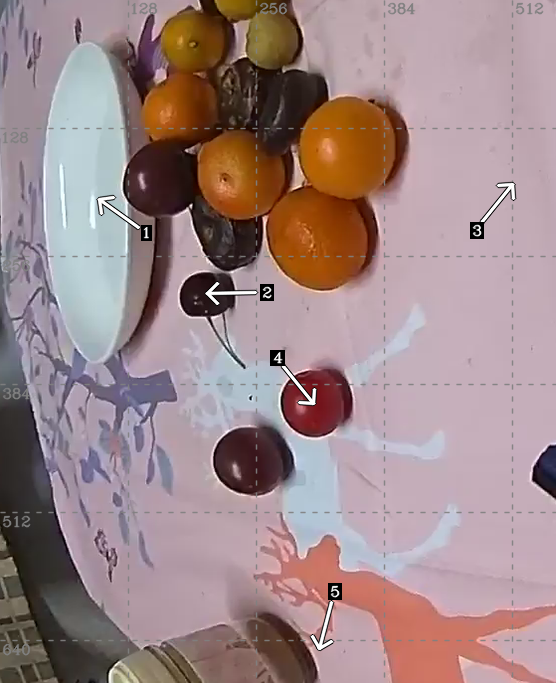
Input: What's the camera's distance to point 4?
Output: It's roughly 11 inches from the lens.
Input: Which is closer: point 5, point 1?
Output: That would be point 5.
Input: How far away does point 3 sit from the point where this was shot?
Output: The camera is 7 inches from point 3.
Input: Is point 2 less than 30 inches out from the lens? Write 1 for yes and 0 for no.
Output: 1
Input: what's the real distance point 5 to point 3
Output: They're about 12 inches apart.
